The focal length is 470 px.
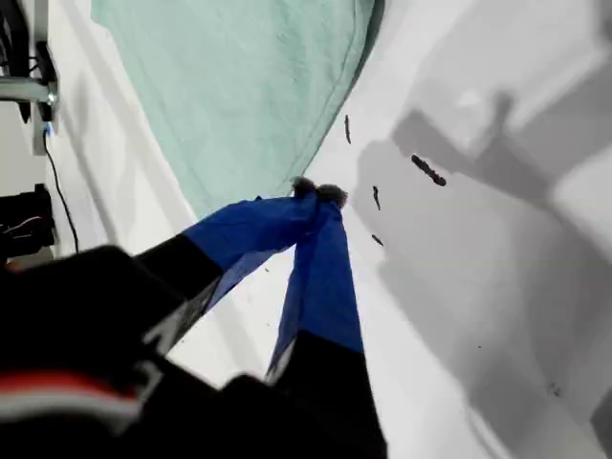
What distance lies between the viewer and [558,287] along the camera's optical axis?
13.9cm

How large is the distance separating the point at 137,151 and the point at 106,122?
0.240 feet

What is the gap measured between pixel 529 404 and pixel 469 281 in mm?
42

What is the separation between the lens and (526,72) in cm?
13.6

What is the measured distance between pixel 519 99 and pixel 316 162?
96 mm

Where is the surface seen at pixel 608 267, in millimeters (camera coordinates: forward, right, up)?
(127, 82, -10)

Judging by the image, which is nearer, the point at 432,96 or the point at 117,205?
the point at 432,96

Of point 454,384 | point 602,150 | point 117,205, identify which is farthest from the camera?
point 117,205

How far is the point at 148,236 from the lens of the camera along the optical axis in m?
0.397

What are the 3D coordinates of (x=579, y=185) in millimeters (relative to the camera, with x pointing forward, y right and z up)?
(130, 76, 12)

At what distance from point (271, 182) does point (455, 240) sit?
11.0 centimetres

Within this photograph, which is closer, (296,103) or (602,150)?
(602,150)

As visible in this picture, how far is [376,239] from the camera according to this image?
0.192 meters

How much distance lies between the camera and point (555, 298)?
140mm

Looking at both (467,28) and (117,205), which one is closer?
(467,28)

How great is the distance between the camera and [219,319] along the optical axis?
0.314 meters

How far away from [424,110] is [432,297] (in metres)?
0.068

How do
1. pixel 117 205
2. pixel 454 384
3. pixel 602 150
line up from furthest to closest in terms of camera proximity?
pixel 117 205 > pixel 454 384 > pixel 602 150

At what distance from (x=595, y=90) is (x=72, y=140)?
1.763ft

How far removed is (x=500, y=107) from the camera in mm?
144

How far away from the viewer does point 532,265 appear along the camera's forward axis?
0.471 ft

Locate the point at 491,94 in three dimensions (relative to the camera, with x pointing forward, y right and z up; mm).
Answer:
(145, 58, 42)

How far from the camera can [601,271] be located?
129mm
